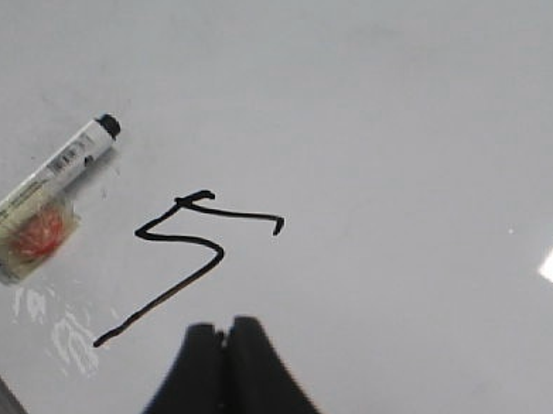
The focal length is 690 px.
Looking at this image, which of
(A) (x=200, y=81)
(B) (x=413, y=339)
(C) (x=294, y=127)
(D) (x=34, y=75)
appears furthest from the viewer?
(D) (x=34, y=75)

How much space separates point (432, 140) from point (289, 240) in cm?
8.3

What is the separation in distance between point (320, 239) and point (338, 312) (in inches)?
1.42

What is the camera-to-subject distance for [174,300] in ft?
1.068

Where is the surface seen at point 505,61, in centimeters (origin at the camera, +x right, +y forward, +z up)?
(11.2, 34.7, 7.1)

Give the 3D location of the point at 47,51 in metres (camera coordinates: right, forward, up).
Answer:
(-0.140, 0.414, 0.095)

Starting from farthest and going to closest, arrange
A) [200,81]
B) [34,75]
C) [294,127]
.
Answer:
[34,75], [200,81], [294,127]

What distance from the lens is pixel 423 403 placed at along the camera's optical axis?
285mm

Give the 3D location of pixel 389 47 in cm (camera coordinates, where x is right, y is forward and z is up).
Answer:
(5.9, 36.5, 8.4)

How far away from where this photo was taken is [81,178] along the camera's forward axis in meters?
0.368

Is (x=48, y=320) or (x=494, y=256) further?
(x=48, y=320)

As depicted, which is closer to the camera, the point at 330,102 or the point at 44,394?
the point at 44,394

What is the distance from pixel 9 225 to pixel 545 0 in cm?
29.1

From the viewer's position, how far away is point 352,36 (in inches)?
14.69

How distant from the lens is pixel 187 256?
0.335m

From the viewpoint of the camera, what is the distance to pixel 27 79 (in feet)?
1.338

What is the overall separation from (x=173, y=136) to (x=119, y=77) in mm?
58

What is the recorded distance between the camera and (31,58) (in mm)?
415

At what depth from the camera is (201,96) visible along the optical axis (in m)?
0.376

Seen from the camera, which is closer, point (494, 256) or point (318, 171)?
point (494, 256)

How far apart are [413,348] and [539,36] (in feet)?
0.554

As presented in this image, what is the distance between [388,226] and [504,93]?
0.287 ft

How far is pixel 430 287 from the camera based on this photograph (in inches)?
12.01
